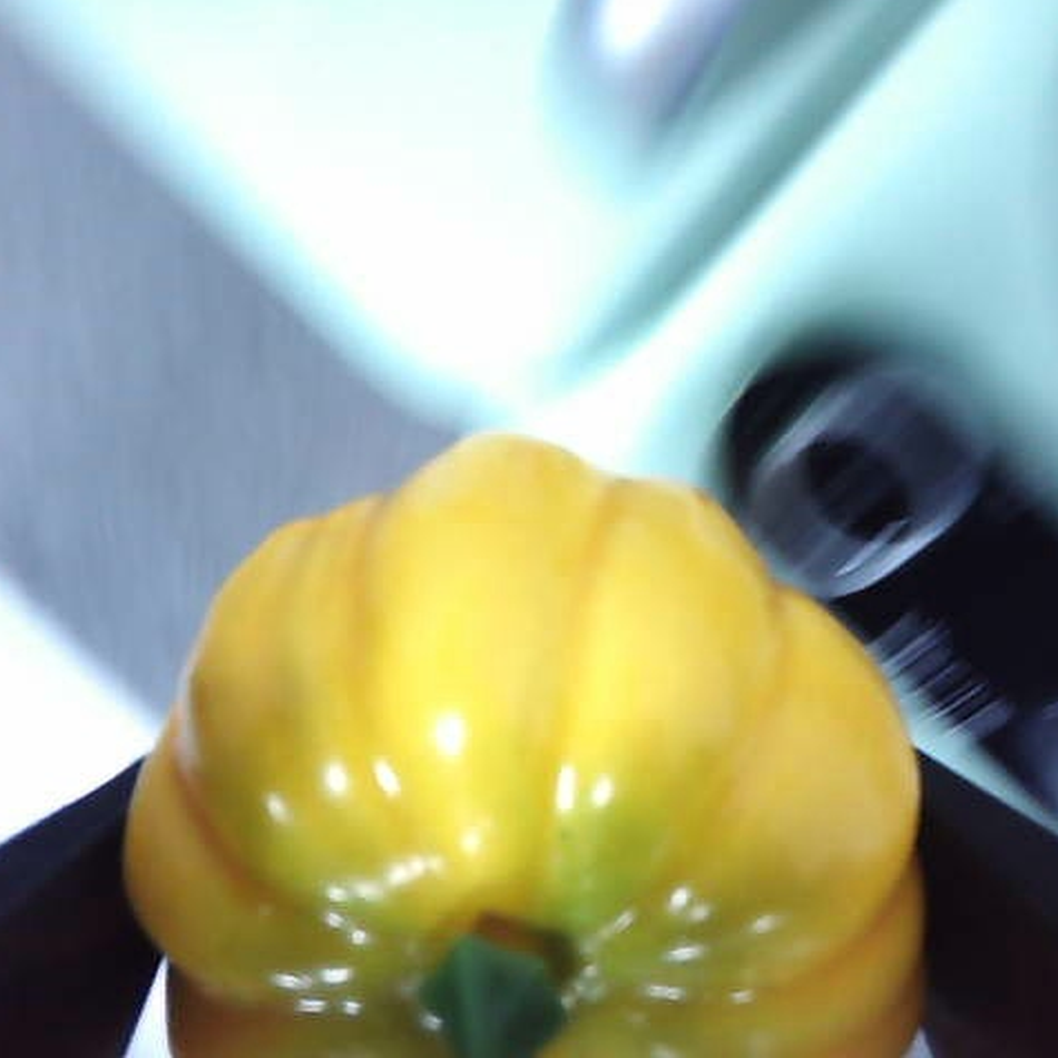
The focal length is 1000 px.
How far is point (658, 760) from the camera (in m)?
0.077
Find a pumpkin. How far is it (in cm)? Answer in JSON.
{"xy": [531, 771], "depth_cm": 7.6}
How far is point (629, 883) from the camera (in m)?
0.076
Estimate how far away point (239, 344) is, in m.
0.277
